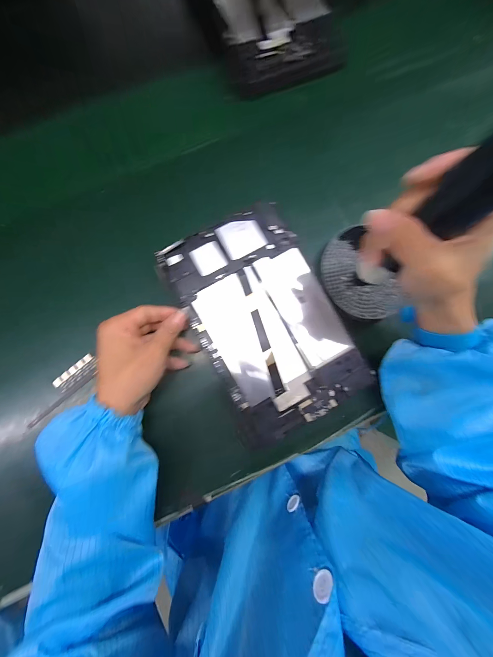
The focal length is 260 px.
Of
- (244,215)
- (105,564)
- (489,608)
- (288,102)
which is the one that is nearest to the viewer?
(489,608)

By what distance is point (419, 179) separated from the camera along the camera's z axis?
173 millimetres

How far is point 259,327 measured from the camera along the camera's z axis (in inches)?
11.31

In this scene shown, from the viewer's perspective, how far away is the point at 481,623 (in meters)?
0.169

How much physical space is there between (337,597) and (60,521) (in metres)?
0.221

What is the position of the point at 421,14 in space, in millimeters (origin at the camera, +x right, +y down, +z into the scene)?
(313, -562, 486)

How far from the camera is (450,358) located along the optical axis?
0.747ft

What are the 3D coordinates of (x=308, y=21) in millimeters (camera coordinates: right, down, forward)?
(79, -392, 345)

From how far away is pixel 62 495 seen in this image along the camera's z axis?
0.195 meters

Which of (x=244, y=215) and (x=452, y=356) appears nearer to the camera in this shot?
(x=452, y=356)

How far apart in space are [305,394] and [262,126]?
437 mm

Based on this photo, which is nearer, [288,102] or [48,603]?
[48,603]

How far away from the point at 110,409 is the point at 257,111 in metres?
0.490

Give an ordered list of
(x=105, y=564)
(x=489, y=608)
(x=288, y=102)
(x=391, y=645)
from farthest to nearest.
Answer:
(x=288, y=102) > (x=105, y=564) > (x=489, y=608) > (x=391, y=645)

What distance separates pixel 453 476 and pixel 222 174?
0.542m

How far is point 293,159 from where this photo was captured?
44.9 centimetres

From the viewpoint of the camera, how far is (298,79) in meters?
0.357

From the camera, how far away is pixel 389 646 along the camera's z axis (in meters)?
0.152

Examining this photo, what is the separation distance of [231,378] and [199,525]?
311 mm

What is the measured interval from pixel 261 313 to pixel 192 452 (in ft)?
0.628

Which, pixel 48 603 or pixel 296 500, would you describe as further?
pixel 296 500

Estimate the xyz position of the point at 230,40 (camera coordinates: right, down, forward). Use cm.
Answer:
(-2.1, -35.8, 33.4)

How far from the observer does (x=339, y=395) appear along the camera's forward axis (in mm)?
284
